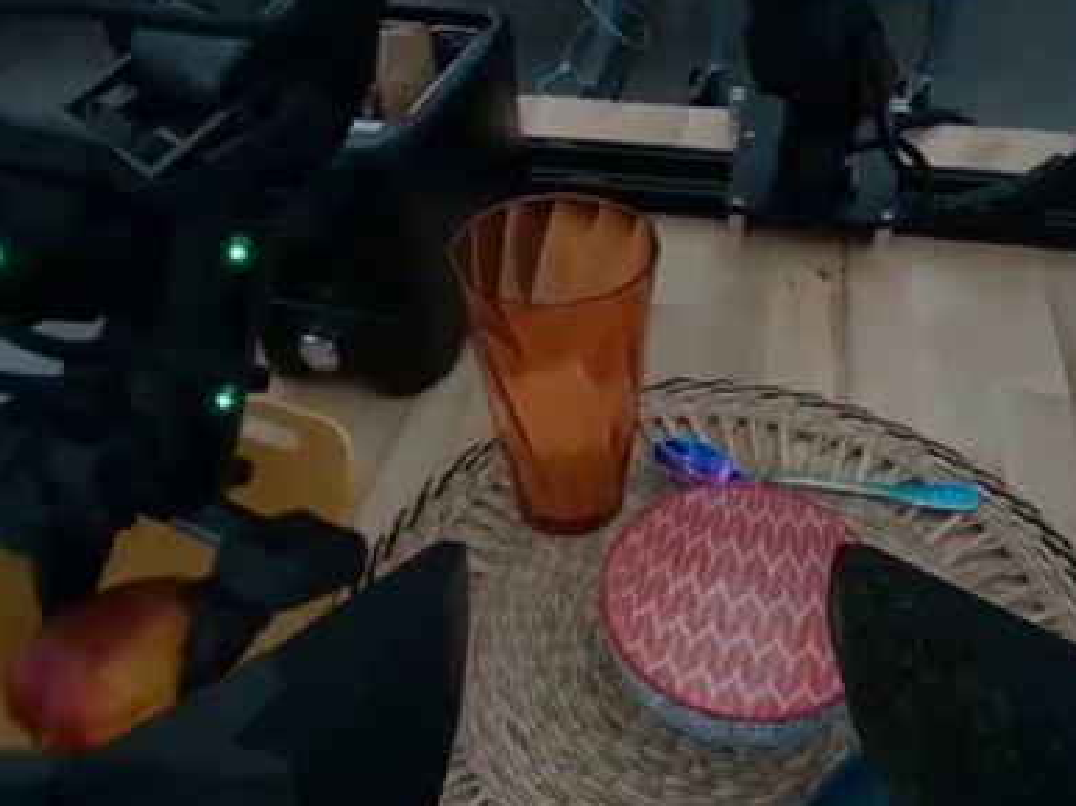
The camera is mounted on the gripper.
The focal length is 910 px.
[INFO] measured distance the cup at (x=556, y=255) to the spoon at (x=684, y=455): 0.13 meters
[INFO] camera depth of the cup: 0.43 meters
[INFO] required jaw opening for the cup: 0.07 meters
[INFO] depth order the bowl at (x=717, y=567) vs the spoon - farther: The spoon
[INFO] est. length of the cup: 0.17 meters
